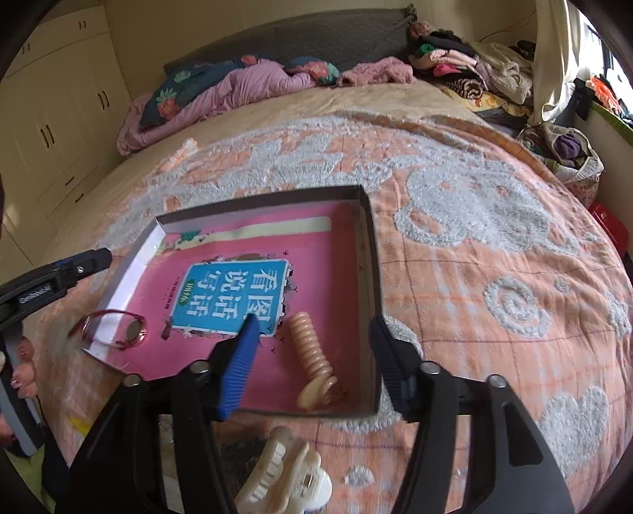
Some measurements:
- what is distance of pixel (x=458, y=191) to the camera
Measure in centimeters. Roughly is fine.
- approx. 28 centimeters
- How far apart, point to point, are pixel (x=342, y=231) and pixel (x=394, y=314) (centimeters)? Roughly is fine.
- approx. 11 centimeters
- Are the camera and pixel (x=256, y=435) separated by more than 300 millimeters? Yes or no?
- no
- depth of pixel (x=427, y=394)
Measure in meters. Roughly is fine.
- approx. 0.06 meters
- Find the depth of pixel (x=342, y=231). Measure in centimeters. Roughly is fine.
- approx. 26 centimeters
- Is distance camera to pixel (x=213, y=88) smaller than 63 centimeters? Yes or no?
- no
